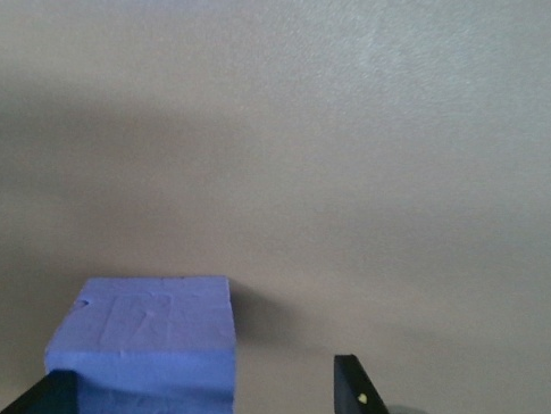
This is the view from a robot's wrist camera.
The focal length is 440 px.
the purple block at [147, 365] left/right of gripper - left
the purple block at [147, 365] distance from lens - 14 cm
